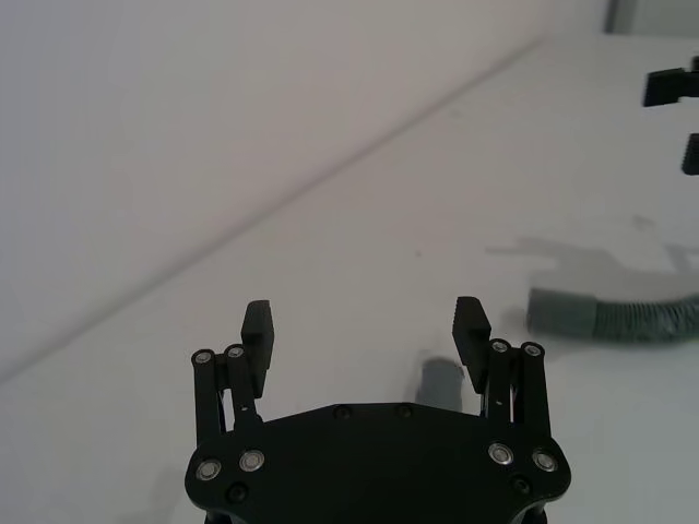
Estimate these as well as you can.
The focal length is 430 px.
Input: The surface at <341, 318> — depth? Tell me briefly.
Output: I'd say 13.1 inches.
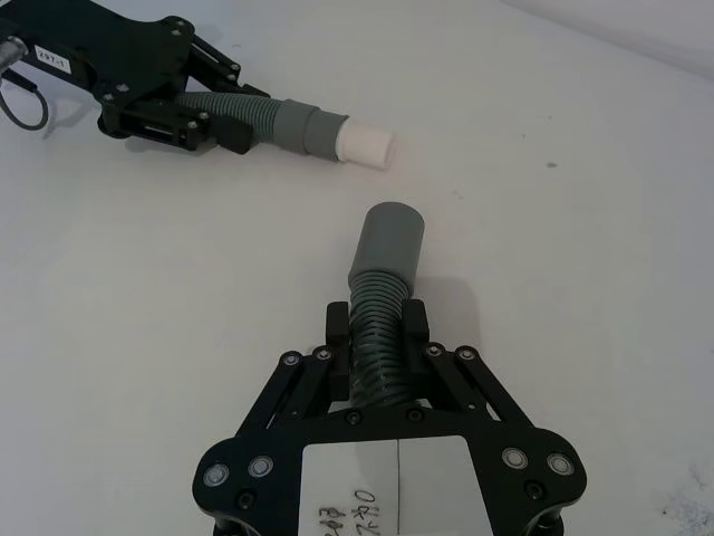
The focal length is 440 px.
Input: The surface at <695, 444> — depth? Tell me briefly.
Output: I'd say 6.3 inches.
